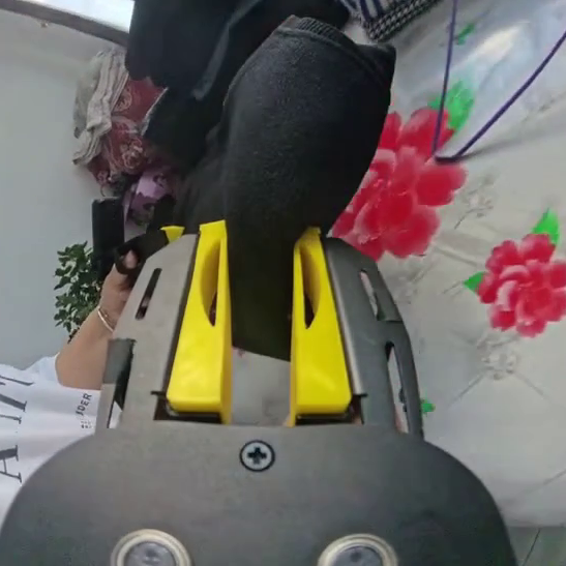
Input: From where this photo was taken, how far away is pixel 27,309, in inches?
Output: 46.8 in
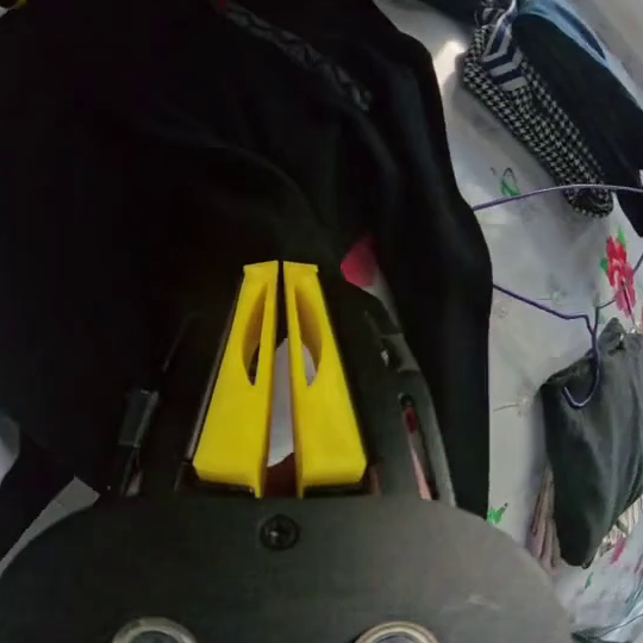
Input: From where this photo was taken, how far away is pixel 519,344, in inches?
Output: 14.5 in
